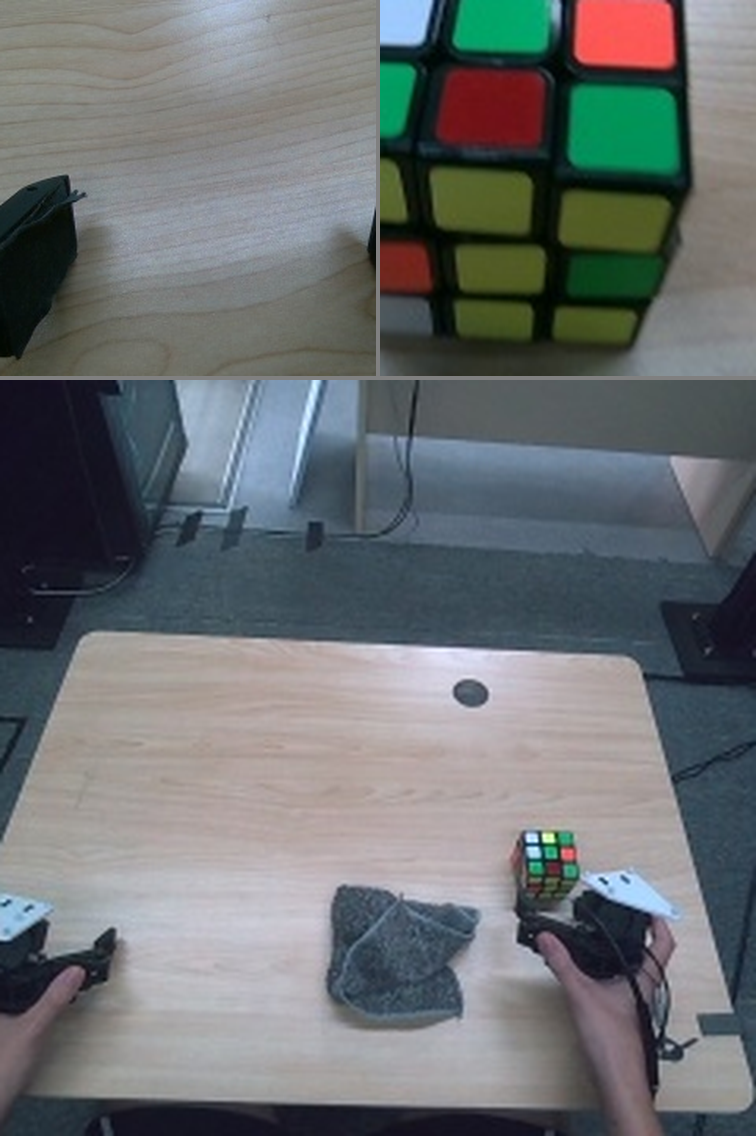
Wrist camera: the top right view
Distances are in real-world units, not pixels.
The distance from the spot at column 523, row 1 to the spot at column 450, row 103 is 0.025 m.
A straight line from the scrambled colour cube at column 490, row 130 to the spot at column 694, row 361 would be 0.068 m long.
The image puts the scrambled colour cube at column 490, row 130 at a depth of 0.106 m.
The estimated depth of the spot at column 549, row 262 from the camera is 0.121 m.
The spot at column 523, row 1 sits 0.121 m from the camera.
